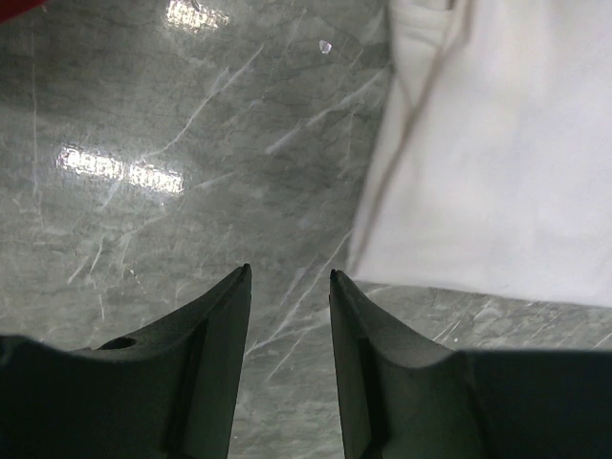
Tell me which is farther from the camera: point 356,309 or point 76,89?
point 76,89

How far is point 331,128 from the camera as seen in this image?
22.4 cm

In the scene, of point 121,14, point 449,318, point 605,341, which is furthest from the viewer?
point 605,341

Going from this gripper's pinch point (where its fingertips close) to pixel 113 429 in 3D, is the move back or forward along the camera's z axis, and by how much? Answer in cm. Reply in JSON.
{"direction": "back", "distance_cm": 9.7}

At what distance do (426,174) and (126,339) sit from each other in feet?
0.71

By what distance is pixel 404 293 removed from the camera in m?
0.29

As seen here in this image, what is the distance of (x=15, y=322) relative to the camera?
240 mm

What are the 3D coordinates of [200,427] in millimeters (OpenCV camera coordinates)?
(-23, 43, 82)

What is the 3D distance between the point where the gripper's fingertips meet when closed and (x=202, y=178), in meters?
0.10

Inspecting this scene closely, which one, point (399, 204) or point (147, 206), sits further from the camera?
point (399, 204)

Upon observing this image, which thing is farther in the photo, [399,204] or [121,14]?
[399,204]

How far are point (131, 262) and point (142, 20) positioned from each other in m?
0.14

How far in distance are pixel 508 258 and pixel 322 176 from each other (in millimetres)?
160

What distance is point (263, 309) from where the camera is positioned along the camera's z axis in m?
0.27

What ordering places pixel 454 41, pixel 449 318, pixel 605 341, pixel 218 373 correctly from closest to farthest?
pixel 218 373 → pixel 454 41 → pixel 449 318 → pixel 605 341

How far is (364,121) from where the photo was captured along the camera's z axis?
8.88 inches

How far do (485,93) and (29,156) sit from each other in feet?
0.88

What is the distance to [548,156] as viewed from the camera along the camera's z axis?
0.26 metres

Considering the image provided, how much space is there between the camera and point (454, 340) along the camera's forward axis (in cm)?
32.1

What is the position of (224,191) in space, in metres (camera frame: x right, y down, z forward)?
(-0.049, -0.025, 0.228)

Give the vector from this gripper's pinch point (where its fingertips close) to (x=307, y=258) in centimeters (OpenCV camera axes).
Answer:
(0.8, 0.1, 11.0)

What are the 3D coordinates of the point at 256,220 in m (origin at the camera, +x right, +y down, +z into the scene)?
(-0.031, -0.007, 0.240)

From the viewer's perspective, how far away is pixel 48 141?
0.20 metres

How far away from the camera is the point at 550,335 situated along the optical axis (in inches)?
13.48

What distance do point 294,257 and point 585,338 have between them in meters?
0.30

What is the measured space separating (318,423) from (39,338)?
233 millimetres

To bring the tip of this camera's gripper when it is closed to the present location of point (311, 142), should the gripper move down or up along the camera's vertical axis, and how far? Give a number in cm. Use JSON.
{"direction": "up", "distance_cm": 7.2}
